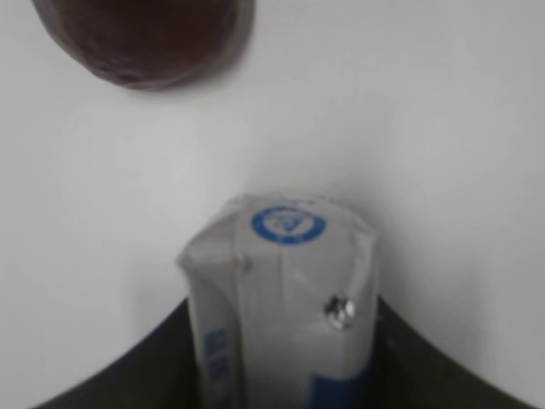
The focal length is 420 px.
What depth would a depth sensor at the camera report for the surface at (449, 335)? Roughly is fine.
16 centimetres
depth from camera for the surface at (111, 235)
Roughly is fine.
17 centimetres
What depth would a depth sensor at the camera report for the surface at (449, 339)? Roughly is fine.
16 centimetres
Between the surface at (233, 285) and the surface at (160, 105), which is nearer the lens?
the surface at (233, 285)
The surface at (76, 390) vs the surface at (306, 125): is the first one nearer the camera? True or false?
true
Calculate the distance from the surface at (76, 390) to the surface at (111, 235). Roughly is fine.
11 centimetres
